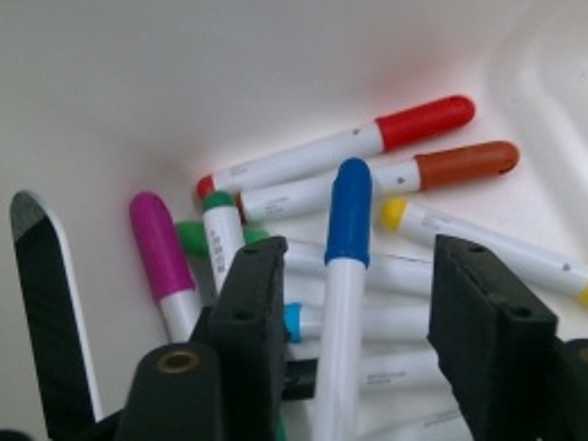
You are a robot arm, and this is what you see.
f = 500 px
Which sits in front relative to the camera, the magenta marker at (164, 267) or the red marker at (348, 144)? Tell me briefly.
The nearer one is the magenta marker.

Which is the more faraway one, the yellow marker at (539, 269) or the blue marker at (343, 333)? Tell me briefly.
The yellow marker is farther.

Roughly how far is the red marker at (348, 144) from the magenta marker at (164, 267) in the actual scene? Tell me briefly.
I'd say 9.8 centimetres.

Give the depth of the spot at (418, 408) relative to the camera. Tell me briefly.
Maybe 19.9 centimetres.

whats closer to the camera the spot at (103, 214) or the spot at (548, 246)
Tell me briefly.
That would be the spot at (103, 214).

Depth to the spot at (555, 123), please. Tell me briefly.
Estimated at 23.0 centimetres.

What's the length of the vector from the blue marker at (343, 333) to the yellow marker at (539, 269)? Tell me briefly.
I'd say 10.1 centimetres.

